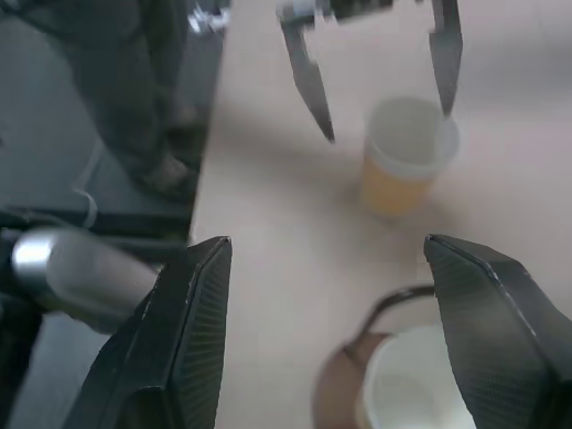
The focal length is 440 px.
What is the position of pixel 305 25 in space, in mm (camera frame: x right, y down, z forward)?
(11, -106, 243)

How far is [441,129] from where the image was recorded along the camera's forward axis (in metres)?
0.32

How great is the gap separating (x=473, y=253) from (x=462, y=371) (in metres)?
0.02

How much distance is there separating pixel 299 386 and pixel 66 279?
0.24 m

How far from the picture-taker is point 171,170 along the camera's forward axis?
44.22 inches

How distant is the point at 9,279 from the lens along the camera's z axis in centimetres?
40.6

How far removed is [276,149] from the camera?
1.326 ft

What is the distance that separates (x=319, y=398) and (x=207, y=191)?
0.625 ft

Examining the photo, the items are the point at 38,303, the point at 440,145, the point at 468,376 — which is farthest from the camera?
the point at 38,303

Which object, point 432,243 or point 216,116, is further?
point 216,116

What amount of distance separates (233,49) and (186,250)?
42.8 cm

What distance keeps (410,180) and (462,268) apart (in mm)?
242

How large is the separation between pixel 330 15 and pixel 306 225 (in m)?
0.17

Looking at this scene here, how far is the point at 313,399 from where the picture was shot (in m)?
0.29

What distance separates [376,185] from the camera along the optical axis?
34.3 cm

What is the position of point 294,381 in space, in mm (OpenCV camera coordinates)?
(6, 114, 299)

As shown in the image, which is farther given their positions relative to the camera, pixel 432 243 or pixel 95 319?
pixel 95 319

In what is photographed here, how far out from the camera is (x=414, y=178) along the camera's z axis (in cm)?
31.3

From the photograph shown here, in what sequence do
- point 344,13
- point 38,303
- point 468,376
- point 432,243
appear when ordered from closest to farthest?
point 468,376, point 432,243, point 344,13, point 38,303

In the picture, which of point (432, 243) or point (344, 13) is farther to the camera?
point (344, 13)

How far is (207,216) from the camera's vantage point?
0.37 m

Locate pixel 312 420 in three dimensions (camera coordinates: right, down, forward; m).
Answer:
(0.017, 0.136, 0.286)

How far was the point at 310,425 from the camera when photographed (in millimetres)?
285
